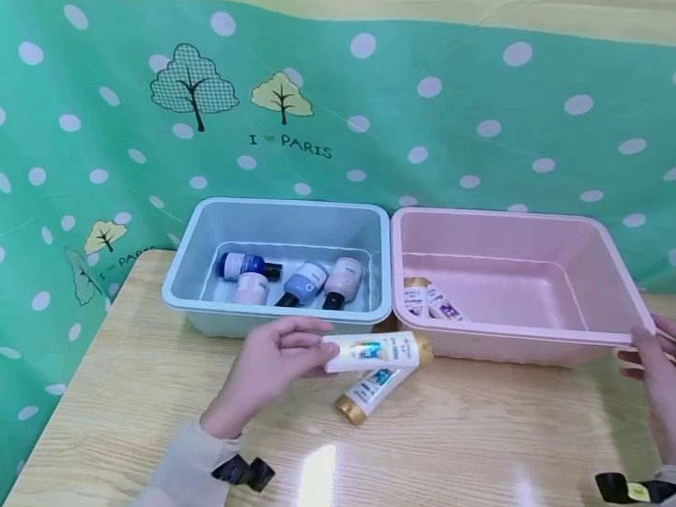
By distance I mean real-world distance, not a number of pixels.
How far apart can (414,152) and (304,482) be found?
466 mm

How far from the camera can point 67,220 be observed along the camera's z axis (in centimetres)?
60.4

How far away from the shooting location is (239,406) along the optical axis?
1.359 ft

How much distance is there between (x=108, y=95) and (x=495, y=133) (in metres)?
0.474

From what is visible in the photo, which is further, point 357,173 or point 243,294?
point 243,294

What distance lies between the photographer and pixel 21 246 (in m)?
0.474

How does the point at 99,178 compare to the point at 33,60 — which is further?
the point at 99,178

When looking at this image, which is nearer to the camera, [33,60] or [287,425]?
[33,60]

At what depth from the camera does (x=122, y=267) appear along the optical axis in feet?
2.484

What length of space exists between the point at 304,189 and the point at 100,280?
0.400 m

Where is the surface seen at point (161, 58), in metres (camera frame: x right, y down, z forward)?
(-0.200, -0.243, 0.462)

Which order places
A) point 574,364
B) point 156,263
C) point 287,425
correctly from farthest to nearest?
point 156,263 → point 574,364 → point 287,425

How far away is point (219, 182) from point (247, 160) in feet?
0.232

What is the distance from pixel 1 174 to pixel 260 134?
0.300 meters

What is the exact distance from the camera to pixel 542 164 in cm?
56.8

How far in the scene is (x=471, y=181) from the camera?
0.611 m

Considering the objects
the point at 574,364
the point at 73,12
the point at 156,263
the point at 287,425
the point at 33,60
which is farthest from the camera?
the point at 156,263

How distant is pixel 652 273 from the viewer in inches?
28.03

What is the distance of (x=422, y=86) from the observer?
0.489 metres

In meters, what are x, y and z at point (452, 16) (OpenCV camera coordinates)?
(0.111, -0.256, 0.421)

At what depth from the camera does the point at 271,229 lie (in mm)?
726

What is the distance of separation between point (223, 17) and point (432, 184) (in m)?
0.354

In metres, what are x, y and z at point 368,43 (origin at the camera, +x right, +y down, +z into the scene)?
(0.031, -0.236, 0.433)
